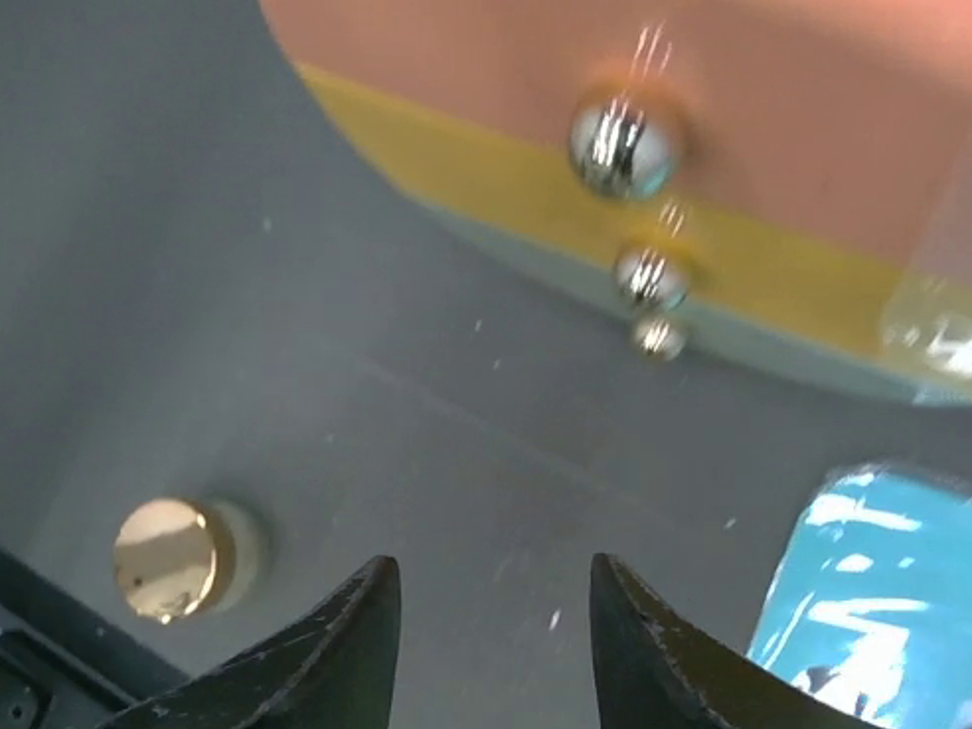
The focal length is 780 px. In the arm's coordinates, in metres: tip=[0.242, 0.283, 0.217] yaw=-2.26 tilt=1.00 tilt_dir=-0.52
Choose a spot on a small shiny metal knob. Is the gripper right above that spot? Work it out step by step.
Small shiny metal knob: pixel (625, 153)
Where the gripper would land: (614, 557)
Offset right in the image ≈ 0.027 m
Offset up in the image ≈ 0.078 m
Image right, in the arm's axes = (cos(yaw), sin(yaw)) = (cos(-2.26), sin(-2.26)) = (-0.636, -0.772)
Image up, in the arm's axes = (-sin(yaw), cos(yaw)) = (0.772, -0.636)
Move = offset right × image right + offset up × image up = 0.027 × (-0.636, -0.772) + 0.078 × (0.772, -0.636) = (0.043, -0.070) m
New position = tip + move = (0.242, 0.283) + (0.043, -0.070) = (0.285, 0.213) m
Distance to move = √(0.043² + (-0.070)²) = 0.082 m
Lined up (within 0.02 m)? 0.082 ≥ 0.02, so no
